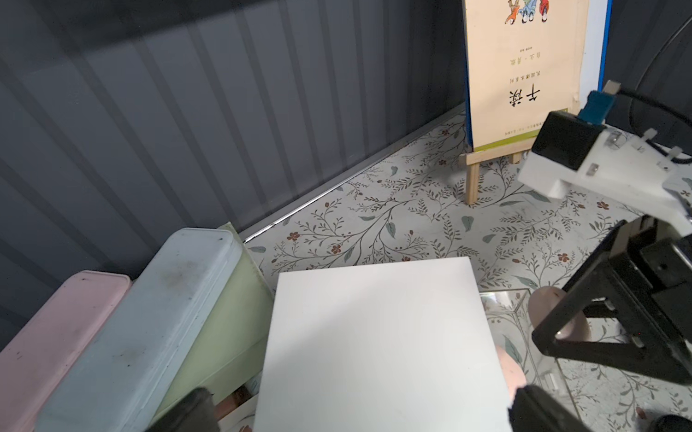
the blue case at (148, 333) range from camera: 0.280 m
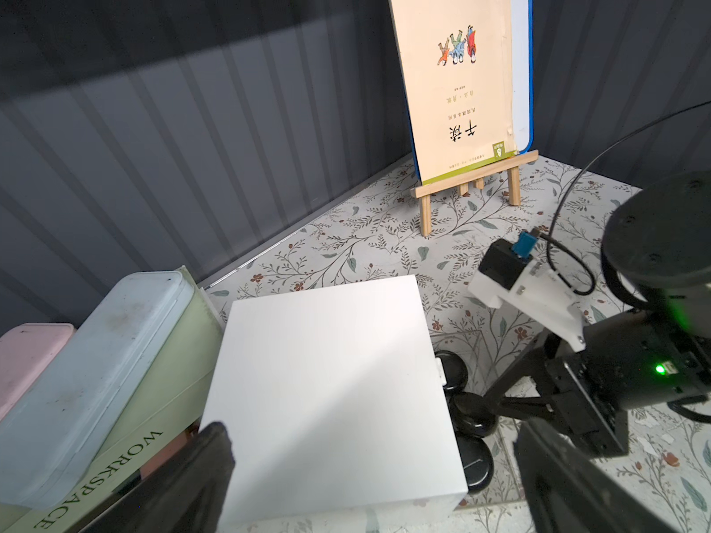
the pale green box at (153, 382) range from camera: 0.291 m
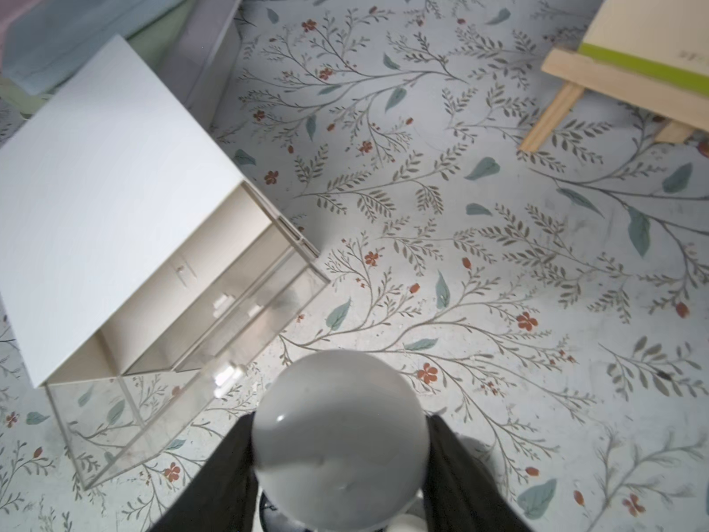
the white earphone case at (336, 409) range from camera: 0.075 m
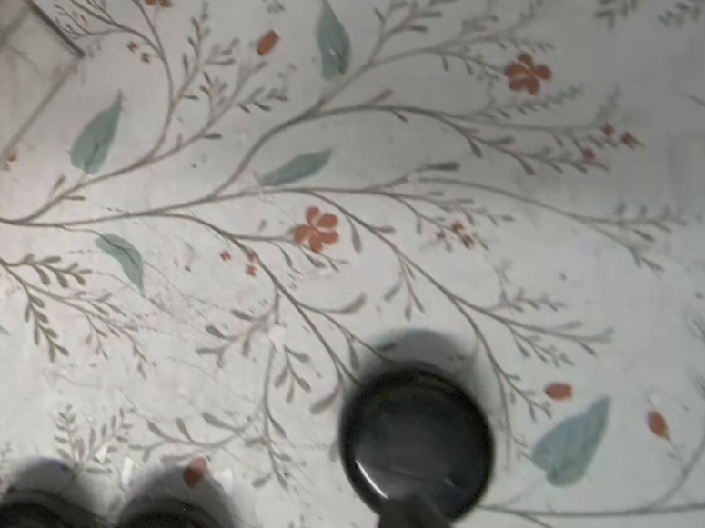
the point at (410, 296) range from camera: 0.237 m
